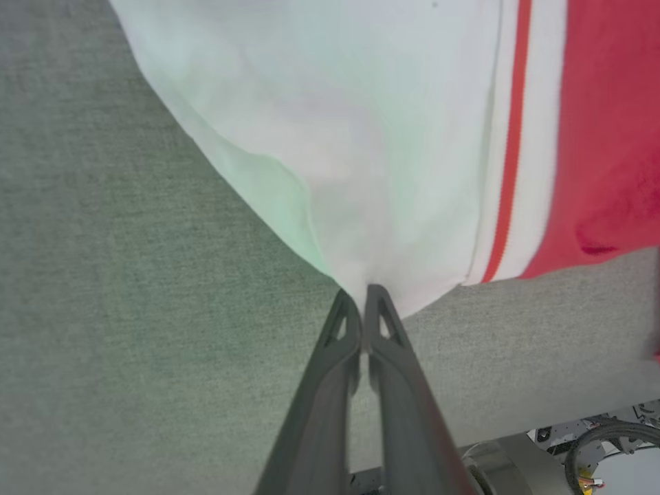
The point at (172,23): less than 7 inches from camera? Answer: Yes
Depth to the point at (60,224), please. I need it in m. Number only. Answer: 0.106
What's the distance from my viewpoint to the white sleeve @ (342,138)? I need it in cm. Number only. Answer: 9.8
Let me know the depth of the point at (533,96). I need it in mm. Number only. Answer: 96
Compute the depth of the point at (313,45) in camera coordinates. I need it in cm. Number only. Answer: 9.0
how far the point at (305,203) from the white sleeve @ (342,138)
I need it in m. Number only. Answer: 0.022
